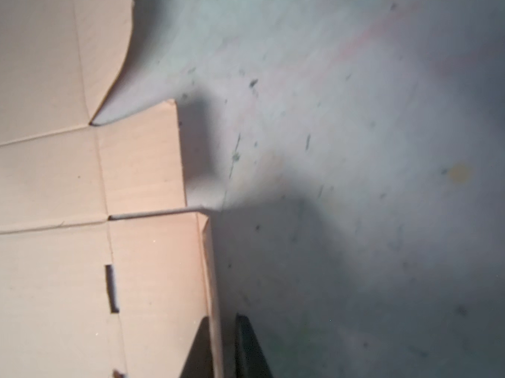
the box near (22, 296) approach depth from fingertips ... 24 mm
lateral gap from the jaws to the box ... left: 93 mm
